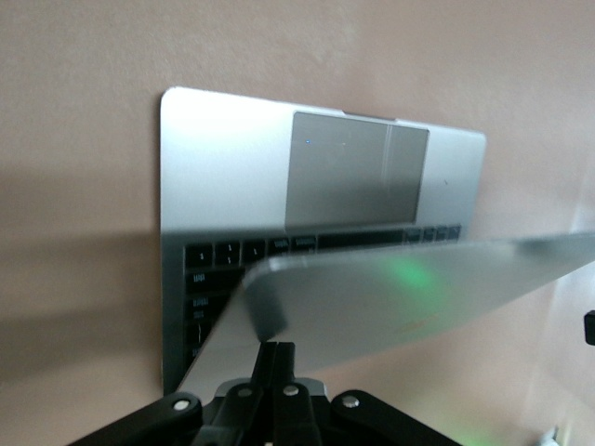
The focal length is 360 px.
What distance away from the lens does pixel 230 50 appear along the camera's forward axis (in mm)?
215

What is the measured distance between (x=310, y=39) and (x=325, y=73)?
2.4 cm

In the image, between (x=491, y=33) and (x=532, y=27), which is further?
(x=532, y=27)

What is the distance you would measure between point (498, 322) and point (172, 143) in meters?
0.46

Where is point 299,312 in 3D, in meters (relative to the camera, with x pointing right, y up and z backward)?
(0.000, -0.040, -0.168)

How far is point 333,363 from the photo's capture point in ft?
1.01

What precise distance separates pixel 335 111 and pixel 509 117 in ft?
0.74

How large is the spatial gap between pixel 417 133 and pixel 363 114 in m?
0.06

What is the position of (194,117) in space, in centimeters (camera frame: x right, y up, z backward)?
(-6.2, 6.4, -21.1)

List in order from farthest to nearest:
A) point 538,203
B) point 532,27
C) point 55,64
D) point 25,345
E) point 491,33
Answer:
point 538,203 → point 532,27 → point 491,33 → point 25,345 → point 55,64

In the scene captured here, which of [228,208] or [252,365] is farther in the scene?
[228,208]

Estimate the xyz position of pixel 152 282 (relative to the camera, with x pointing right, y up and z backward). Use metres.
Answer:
(-0.093, -0.035, -0.227)

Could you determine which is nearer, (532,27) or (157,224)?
(157,224)

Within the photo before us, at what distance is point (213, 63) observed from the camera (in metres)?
0.21

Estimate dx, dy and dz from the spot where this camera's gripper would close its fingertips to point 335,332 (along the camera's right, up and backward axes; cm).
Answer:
(3.2, -0.3, -5.8)

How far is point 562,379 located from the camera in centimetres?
64.6

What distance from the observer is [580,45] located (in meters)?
0.41

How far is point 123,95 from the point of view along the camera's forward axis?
0.19m

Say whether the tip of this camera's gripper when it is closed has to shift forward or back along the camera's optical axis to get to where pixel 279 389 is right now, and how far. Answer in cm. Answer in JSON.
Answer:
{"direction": "back", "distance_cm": 4.8}

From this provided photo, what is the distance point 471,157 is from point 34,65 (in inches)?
13.62

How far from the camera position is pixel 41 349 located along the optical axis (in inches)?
7.95

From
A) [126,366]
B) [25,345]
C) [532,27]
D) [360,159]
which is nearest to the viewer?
[25,345]

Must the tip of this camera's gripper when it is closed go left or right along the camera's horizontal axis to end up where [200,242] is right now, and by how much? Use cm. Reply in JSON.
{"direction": "left", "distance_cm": 5.4}

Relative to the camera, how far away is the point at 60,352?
207 millimetres

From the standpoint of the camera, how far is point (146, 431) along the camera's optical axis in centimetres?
9.7

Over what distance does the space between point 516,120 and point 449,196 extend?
126 mm

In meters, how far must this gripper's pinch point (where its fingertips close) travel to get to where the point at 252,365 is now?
0.04
